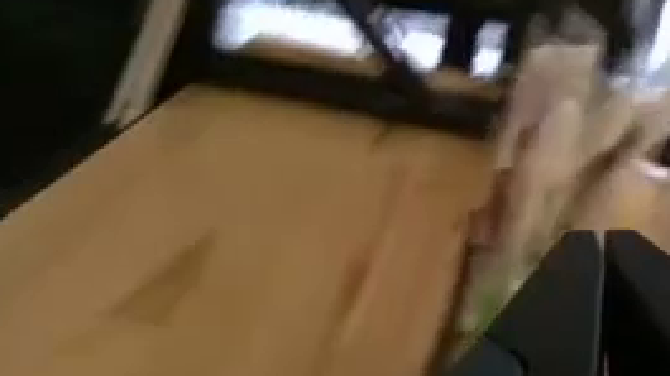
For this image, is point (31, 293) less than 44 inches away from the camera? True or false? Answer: true
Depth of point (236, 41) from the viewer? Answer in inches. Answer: 33.3 inches
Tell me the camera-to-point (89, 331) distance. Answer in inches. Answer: 18.6 inches
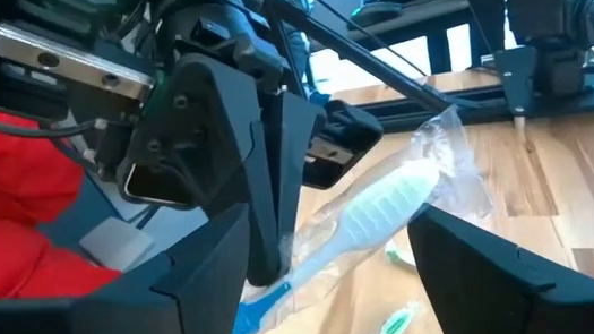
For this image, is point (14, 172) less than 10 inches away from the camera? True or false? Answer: false
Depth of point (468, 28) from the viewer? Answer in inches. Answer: 31.5 inches
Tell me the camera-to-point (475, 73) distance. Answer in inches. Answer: 24.0 inches
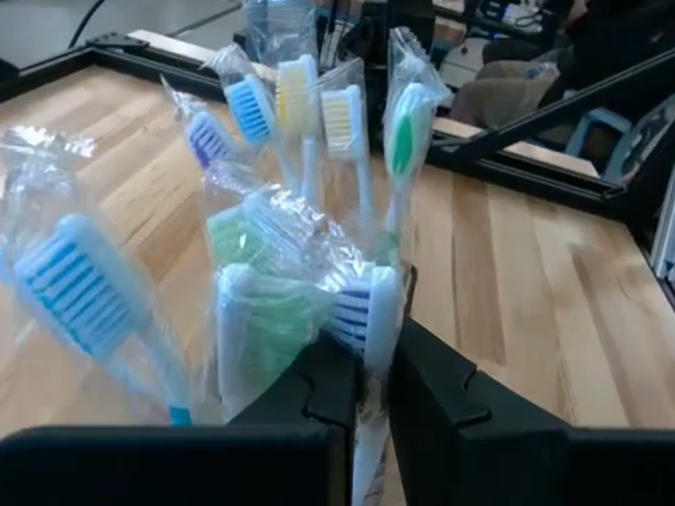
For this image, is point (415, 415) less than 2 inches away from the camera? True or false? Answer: false
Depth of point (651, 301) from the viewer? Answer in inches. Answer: 18.2 inches
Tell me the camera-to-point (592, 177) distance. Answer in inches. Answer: 24.8 inches
